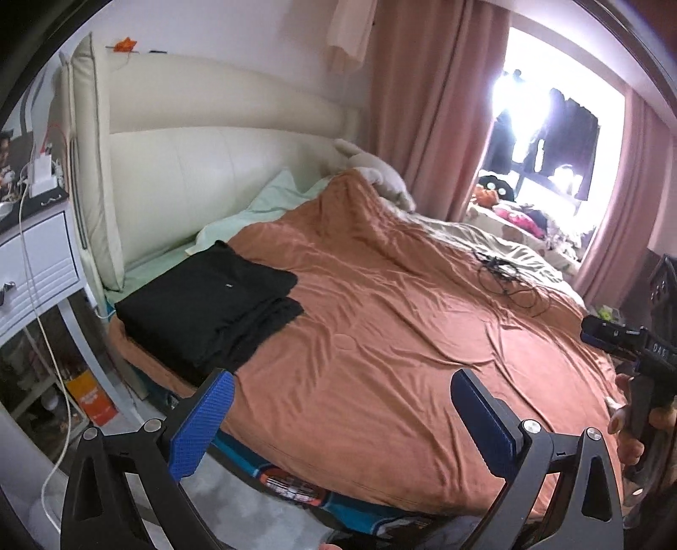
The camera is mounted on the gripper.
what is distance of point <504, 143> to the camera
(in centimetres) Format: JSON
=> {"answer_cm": 149.7}
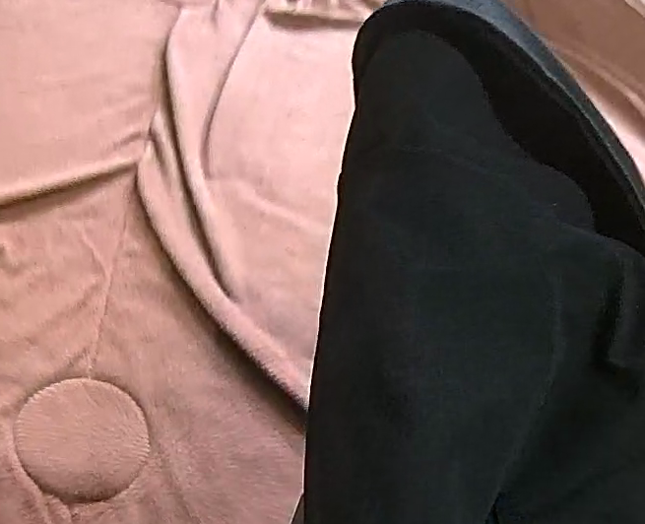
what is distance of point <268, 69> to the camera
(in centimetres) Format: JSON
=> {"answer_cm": 41.2}
